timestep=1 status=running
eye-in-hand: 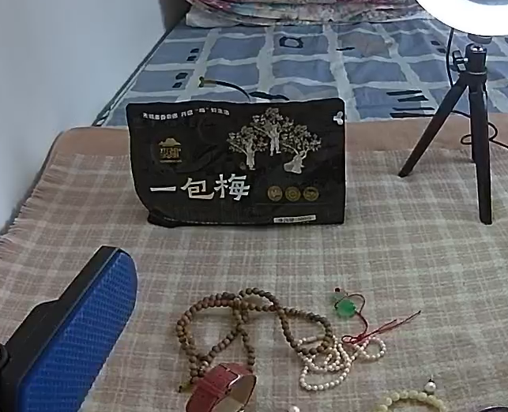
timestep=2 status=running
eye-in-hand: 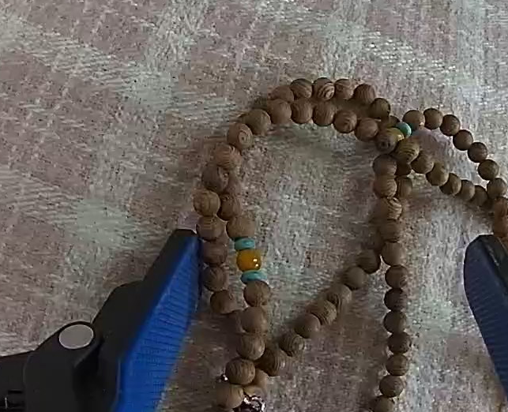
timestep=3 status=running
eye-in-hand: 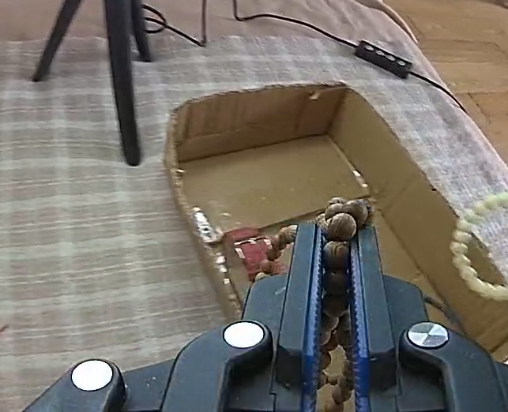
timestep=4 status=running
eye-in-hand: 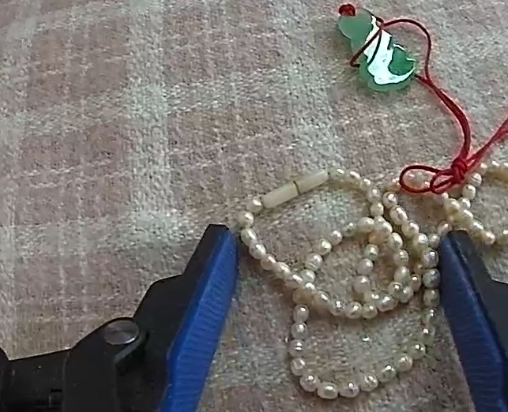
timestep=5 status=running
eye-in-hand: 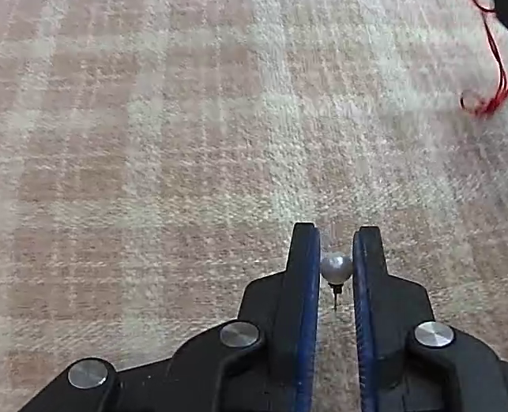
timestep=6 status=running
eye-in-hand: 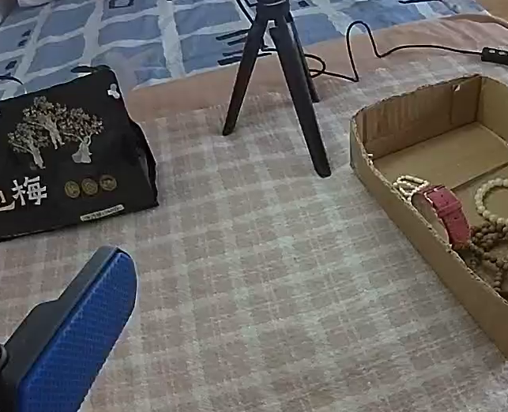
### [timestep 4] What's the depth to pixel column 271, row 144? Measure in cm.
About 13.4 centimeters.

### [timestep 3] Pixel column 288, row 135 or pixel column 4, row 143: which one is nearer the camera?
It's pixel column 4, row 143.

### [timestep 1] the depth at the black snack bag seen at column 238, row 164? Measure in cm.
The camera is 52.9 centimeters from the black snack bag seen at column 238, row 164.

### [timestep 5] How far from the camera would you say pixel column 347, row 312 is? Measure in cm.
Around 13.9 centimeters.

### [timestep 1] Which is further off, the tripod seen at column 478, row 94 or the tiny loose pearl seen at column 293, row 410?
The more distant is the tripod.

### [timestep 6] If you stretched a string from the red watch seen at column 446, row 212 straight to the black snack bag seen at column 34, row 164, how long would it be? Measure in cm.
They're about 36.8 centimeters apart.

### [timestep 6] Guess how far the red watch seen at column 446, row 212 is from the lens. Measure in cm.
Maybe 34.3 centimeters.

